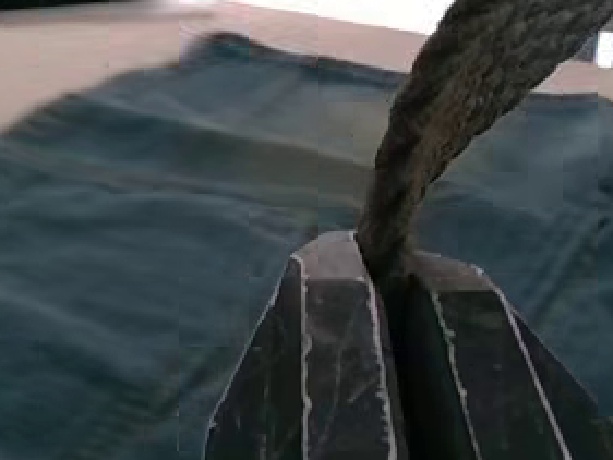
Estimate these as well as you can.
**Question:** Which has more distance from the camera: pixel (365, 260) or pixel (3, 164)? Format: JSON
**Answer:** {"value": "pixel (3, 164)"}

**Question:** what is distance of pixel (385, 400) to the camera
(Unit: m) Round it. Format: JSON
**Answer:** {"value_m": 0.06}

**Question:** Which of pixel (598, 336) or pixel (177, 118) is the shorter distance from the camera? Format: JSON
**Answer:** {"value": "pixel (598, 336)"}

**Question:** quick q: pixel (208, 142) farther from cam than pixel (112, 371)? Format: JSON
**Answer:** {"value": true}

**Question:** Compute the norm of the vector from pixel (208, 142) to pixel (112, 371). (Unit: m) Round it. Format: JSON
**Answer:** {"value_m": 0.18}

